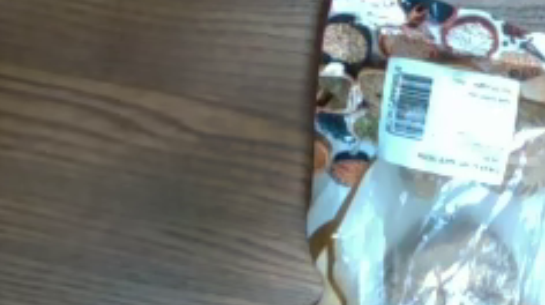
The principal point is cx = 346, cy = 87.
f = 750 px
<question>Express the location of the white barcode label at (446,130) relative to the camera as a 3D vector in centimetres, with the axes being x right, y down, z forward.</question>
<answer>3.8, 1.6, 28.6</answer>
